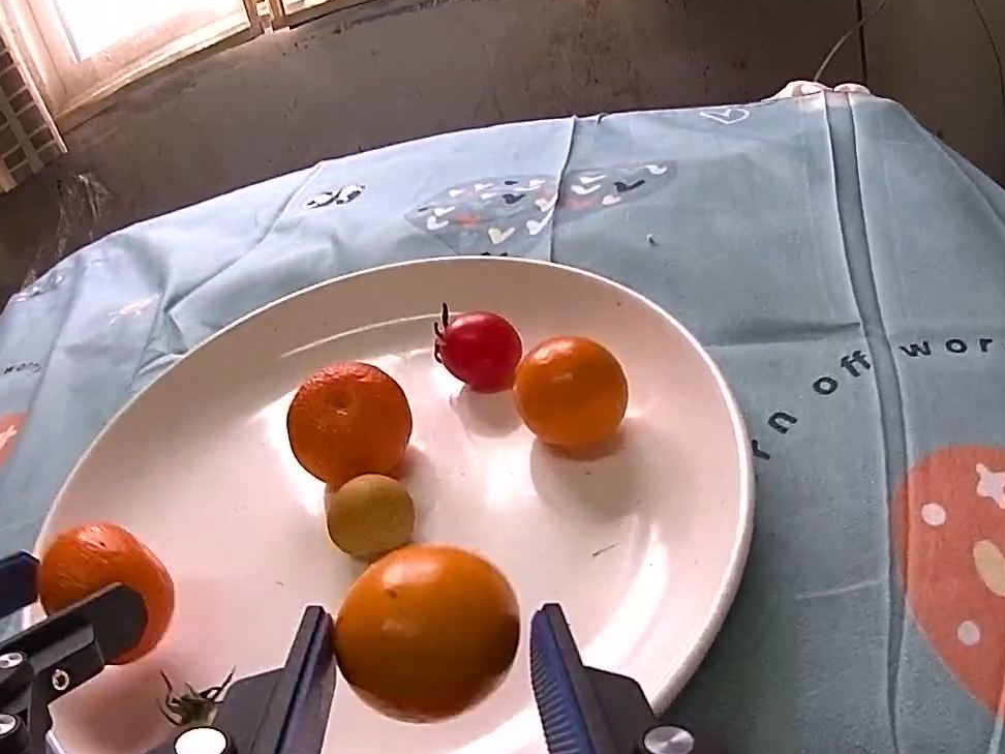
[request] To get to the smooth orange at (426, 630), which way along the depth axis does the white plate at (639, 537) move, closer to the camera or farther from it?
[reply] closer
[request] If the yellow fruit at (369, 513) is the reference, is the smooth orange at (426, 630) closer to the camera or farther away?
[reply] closer
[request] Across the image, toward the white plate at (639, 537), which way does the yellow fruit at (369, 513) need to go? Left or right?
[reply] right
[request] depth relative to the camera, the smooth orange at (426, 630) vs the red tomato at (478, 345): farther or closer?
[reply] closer
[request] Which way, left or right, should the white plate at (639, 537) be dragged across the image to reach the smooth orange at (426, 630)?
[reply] left
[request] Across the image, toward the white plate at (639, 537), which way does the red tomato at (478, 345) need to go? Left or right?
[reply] right
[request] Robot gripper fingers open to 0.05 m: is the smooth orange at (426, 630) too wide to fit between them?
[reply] no
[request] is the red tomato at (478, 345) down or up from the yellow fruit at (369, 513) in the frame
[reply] up
